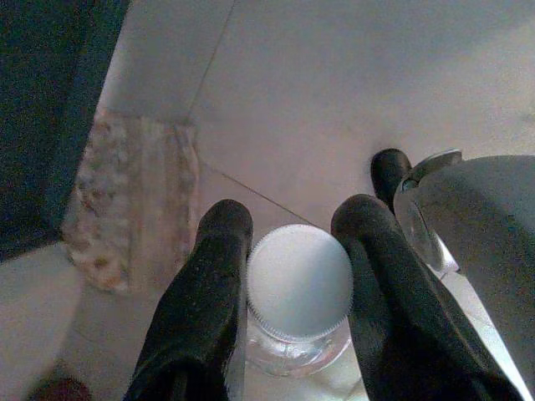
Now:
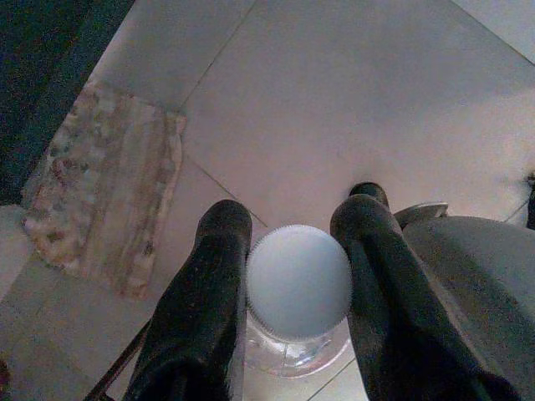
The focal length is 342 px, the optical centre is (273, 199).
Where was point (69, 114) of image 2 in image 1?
[87, 148]
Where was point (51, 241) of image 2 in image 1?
[98, 268]
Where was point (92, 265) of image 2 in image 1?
[139, 283]
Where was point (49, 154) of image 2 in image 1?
[78, 189]
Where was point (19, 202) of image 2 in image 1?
[62, 239]
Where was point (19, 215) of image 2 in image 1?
[64, 250]
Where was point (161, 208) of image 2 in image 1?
[191, 217]
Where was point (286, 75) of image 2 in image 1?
[281, 62]
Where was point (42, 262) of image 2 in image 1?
[94, 289]
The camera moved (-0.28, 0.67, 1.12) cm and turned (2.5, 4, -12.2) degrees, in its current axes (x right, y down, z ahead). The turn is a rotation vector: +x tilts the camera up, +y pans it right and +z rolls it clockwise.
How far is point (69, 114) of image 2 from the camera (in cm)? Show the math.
Same point in image 1: (87, 148)
Lens distortion: small
Corrected for the turn = (87, 148) rotated by (-2.5, -4, 12.2) degrees = (71, 119)
Parallax in y = 119 - 114 = 5 px, too small to triangulate
Estimated depth ≈ 67.7 cm
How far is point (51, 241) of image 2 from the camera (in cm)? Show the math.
Same point in image 1: (98, 268)
Lens distortion: small
Corrected for the turn = (98, 268) rotated by (-2.5, -4, 12.2) degrees = (52, 244)
Parallax in y = 244 - 241 = 3 px, too small to triangulate
Estimated depth ≈ 72.1 cm
